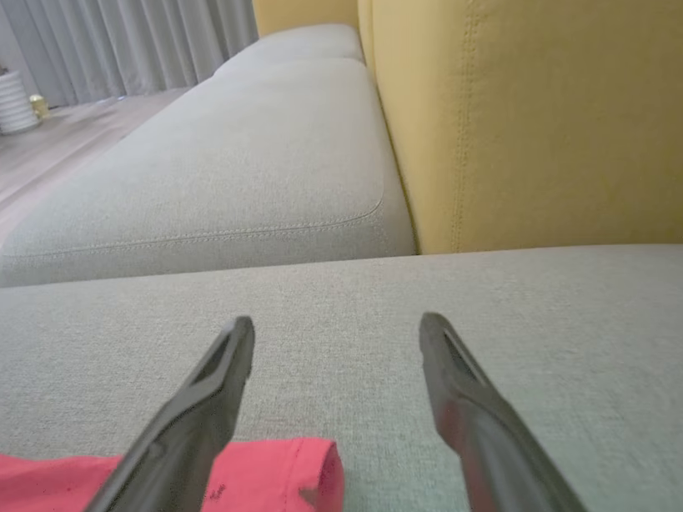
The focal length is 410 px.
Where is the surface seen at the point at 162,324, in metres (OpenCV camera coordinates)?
(-0.124, 0.048, 0.277)

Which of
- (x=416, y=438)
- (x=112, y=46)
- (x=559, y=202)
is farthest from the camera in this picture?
(x=112, y=46)

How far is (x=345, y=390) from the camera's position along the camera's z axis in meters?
0.207

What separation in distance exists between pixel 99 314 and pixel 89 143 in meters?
2.479

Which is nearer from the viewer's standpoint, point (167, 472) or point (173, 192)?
point (167, 472)

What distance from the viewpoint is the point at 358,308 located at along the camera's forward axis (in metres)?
0.271

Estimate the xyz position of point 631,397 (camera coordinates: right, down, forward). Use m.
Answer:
(0.139, 0.068, 0.192)

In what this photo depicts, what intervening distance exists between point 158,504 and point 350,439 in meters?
0.137

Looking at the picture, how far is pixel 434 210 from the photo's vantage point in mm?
467

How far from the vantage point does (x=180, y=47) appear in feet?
11.002

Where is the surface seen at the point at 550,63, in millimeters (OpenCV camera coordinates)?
(163, -150, 336)

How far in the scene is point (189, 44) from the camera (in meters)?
3.338

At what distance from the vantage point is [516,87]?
349 mm

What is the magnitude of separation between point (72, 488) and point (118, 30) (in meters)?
3.984

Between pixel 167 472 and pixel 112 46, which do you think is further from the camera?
pixel 112 46

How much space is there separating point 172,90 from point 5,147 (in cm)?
131.8

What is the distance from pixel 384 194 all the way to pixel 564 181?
208 mm

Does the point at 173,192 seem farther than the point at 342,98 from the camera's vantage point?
No

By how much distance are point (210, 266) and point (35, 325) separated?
203 mm

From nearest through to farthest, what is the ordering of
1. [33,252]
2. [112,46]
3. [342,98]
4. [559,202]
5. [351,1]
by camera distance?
[559,202] < [33,252] < [342,98] < [351,1] < [112,46]

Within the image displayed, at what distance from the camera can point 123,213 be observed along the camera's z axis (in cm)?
51.8

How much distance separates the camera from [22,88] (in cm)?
286.2

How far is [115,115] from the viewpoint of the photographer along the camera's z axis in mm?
2899
